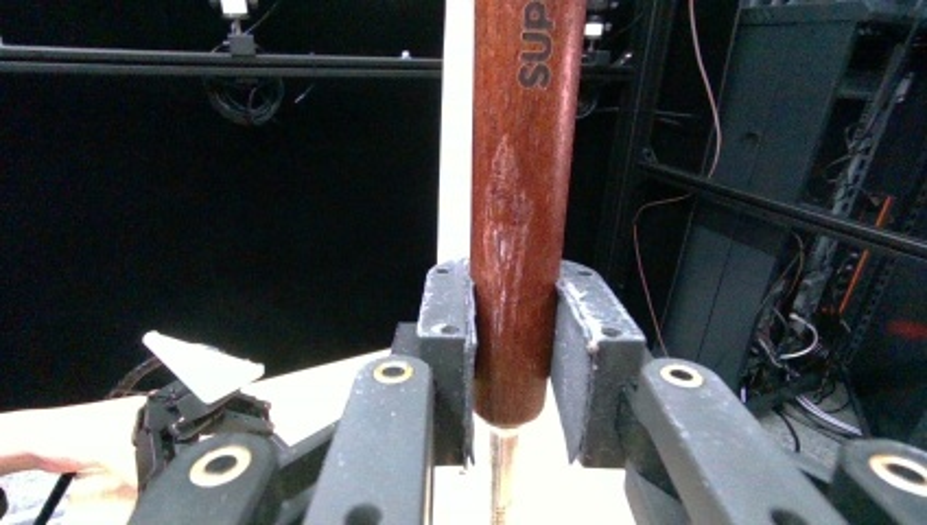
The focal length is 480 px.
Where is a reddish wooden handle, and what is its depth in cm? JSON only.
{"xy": [530, 29], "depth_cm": 7.7}
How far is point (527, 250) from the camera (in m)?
0.09
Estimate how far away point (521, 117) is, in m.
0.08
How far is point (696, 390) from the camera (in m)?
0.07
